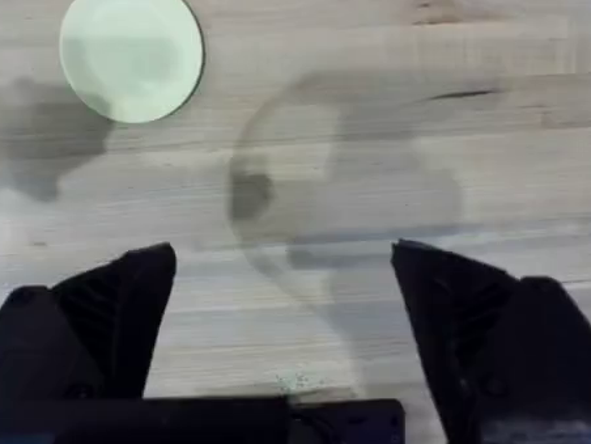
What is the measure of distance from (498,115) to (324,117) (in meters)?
0.147

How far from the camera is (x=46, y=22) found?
38.1 centimetres

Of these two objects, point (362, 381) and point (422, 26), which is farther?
point (362, 381)

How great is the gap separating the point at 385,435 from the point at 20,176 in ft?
1.312

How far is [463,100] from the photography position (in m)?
0.406

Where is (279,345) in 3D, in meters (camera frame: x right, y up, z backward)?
(-0.015, -0.113, -0.440)

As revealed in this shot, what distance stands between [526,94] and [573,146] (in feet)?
0.201

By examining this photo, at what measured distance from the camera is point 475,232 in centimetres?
42.7

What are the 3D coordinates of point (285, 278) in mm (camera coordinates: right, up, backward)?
(-9, -50, -429)

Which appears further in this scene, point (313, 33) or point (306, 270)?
point (306, 270)

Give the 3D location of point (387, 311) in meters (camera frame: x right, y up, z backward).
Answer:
(0.083, -0.081, -0.438)

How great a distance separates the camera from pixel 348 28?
1.285 ft

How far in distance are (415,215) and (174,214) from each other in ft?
0.690

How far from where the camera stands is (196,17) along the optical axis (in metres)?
0.385

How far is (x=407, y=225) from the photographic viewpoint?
0.424 metres

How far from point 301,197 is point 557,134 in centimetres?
22.5

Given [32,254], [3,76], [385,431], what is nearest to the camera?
[3,76]

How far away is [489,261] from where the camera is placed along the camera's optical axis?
1.418 feet

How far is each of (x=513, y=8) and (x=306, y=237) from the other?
25.4cm

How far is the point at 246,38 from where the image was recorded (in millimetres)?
390

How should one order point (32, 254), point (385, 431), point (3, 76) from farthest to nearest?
point (385, 431) > point (32, 254) > point (3, 76)

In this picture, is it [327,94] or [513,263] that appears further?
[513,263]

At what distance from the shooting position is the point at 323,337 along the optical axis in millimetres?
440
